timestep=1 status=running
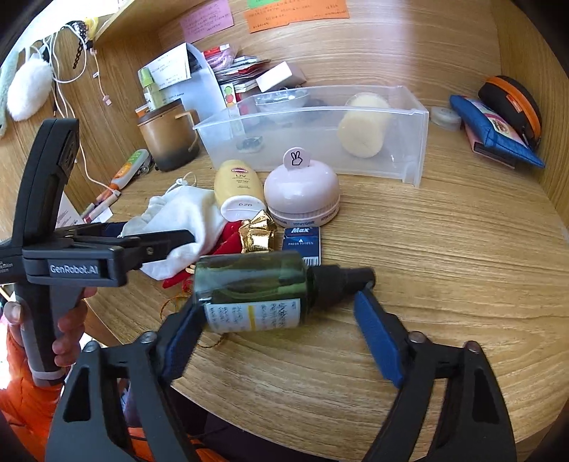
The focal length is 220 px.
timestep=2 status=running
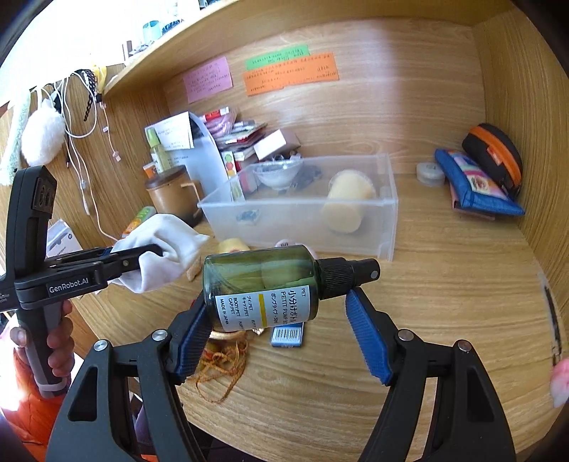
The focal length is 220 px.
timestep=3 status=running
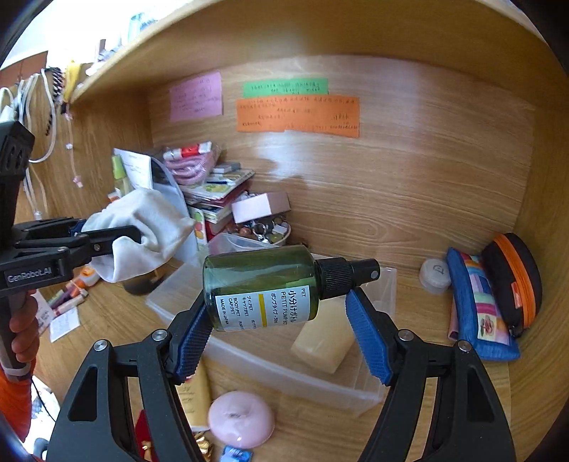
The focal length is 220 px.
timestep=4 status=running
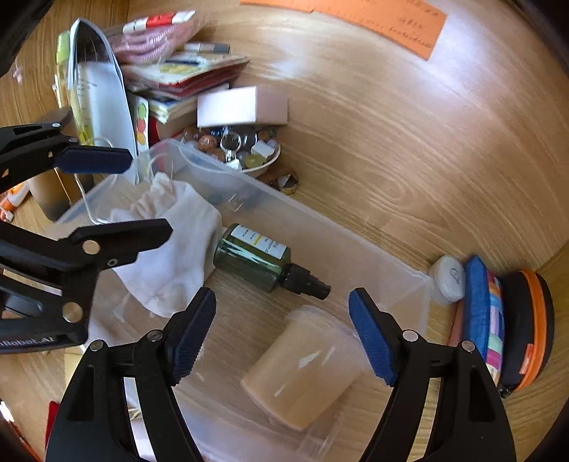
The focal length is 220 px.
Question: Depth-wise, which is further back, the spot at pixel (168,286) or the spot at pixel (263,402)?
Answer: The spot at pixel (168,286).

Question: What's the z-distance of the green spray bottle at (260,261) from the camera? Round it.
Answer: About 16 centimetres.

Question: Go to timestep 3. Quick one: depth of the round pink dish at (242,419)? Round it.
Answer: About 14 centimetres.

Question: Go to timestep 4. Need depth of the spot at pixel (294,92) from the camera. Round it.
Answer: About 20 centimetres.

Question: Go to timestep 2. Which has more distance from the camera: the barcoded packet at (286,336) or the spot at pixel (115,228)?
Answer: The spot at pixel (115,228).

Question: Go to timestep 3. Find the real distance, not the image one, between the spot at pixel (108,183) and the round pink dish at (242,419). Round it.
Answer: About 49 centimetres.

